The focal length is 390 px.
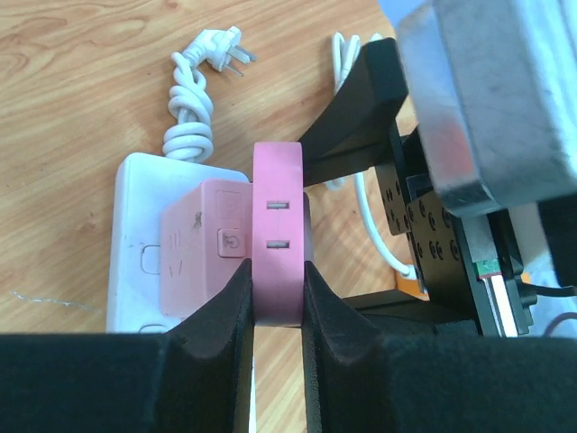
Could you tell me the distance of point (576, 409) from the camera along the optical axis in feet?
0.10

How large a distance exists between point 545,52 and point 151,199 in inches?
7.47

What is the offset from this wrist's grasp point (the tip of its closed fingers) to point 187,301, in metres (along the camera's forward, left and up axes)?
(0.018, 0.040, -0.017)

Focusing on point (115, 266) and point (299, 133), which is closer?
point (115, 266)

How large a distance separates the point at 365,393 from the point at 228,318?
2.06 inches

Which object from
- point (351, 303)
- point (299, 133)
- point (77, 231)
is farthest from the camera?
point (299, 133)

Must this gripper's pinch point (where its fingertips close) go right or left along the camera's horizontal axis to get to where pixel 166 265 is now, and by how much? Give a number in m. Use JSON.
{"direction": "left", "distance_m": 0.058}

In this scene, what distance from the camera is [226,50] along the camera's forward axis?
27.9 cm

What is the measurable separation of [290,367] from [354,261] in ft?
0.35

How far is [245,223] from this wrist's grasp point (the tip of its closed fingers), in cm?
2.6

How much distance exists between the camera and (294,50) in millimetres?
354

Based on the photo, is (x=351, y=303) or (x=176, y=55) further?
(x=176, y=55)

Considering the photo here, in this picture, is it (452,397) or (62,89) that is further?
(62,89)

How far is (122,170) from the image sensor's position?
0.21m

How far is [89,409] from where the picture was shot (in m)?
0.03

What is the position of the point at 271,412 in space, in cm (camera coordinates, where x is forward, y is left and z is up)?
(25.4, 1.1, -12.9)

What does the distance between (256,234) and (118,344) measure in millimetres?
89

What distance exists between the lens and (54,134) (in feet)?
0.72

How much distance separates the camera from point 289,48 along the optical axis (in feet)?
1.16

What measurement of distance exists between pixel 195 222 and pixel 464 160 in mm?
120

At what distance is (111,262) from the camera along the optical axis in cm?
20.1

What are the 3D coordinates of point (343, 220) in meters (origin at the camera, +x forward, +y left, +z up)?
(0.335, -0.047, -0.004)

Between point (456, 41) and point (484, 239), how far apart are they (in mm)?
66

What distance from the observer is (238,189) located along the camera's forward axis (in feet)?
0.54

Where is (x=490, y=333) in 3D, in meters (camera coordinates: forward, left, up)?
(0.113, -0.059, -0.034)

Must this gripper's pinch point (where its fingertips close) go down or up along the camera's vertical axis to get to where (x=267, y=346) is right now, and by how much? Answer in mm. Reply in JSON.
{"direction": "down", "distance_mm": 69}

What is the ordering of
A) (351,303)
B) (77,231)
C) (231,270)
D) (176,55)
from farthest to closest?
1. (176,55)
2. (77,231)
3. (351,303)
4. (231,270)
